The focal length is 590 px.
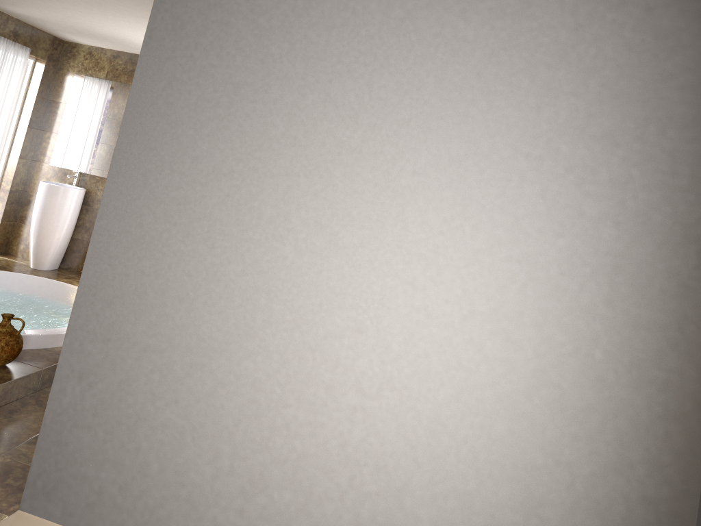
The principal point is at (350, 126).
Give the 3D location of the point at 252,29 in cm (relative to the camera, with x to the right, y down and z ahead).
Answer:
(-40, -40, 241)

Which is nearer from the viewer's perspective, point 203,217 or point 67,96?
point 203,217

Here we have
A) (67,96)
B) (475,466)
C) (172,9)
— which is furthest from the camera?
(67,96)

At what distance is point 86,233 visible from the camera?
6.50 meters

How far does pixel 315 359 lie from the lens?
7.14ft

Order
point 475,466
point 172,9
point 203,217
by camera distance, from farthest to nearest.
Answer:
point 172,9, point 203,217, point 475,466

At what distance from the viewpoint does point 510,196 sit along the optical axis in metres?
2.15

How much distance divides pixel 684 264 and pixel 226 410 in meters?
1.71

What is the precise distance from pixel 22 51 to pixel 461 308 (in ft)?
19.2

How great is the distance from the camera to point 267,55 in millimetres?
2386

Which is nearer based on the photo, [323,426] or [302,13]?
[323,426]

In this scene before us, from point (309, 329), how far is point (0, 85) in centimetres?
531

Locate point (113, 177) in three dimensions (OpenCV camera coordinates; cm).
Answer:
(-96, 21, 241)

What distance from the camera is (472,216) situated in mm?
2161

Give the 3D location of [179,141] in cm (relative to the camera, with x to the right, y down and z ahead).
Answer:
(-69, 6, 239)

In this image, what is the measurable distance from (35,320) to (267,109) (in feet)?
10.2

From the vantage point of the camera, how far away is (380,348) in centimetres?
214

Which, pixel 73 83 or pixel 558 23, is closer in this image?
pixel 558 23

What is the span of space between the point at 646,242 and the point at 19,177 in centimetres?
658

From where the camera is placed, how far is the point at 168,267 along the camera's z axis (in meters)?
2.32

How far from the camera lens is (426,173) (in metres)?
2.21

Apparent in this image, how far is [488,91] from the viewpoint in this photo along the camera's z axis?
2220 mm

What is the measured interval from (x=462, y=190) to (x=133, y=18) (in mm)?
3723
